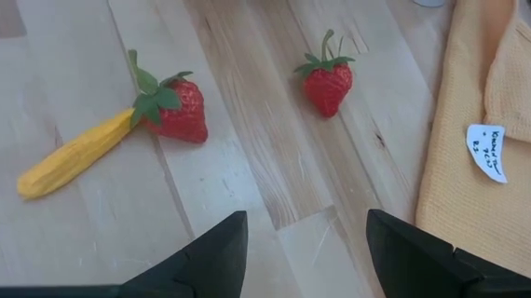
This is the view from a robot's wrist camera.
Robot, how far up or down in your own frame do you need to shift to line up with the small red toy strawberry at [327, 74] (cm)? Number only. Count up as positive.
4.5
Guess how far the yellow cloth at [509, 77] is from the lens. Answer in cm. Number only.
26.9
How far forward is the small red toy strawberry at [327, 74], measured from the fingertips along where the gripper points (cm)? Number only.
10.0
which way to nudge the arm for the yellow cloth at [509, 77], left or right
right
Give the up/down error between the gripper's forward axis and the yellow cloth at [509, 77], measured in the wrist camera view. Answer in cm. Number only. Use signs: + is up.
3.8
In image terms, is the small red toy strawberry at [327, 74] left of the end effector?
No.
